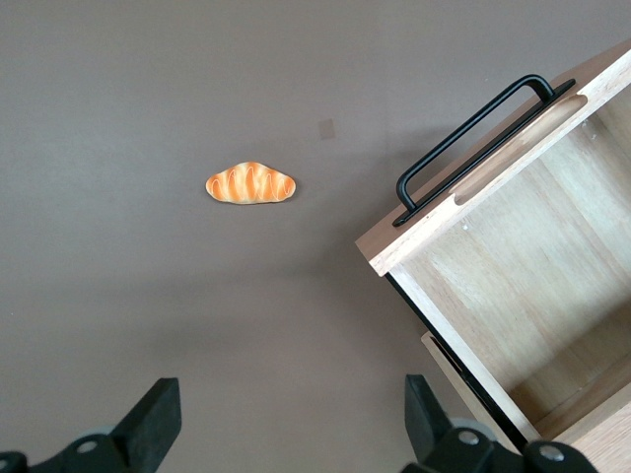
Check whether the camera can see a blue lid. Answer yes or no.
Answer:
No.
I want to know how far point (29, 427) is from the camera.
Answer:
64.9cm.
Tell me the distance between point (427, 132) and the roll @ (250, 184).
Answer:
Estimated: 28.4cm.
